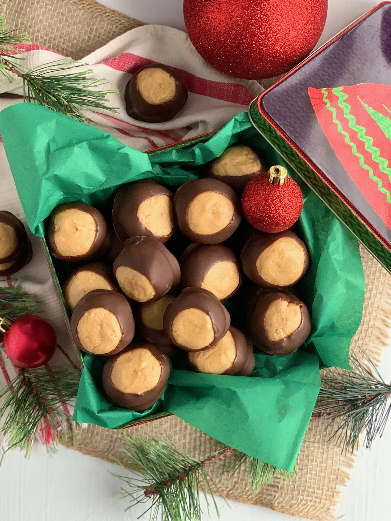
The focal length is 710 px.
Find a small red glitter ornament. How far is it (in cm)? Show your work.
Position in the image: (272, 200)
Endpoints: (266, 231), (280, 165)
Apparent size = sqrt((280 - 266)^2 + (231 - 165)^2) = 67 px
Actual size: about 3.2 cm
Distance from the camera = focal length * actual size / apparent size = 710 * 3.2 / 67 = 33.9 cm
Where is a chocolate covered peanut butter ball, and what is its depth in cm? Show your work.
Position in the image: (136, 376)
Endpoints: (109, 400), (163, 353)
Apparent size = sqrt((163 - 109)^2 + (400 - 353)^2) = 72 px
Actual size: about 3.4 cm
Distance from the camera = focal length * actual size / apparent size = 710 * 3.4 / 72 = 33.5 cm
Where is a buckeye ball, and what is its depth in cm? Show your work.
Position in the image: (275, 259)
Endpoints: (241, 260), (307, 258)
Apparent size = sqrt((307 - 241)^2 + (260 - 258)^2) = 66 px
Actual size: about 3.2 cm
Distance from the camera = focal length * actual size / apparent size = 710 * 3.2 / 66 = 34.4 cm
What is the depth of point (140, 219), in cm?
34.9
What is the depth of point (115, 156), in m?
0.35
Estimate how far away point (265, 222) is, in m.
0.34
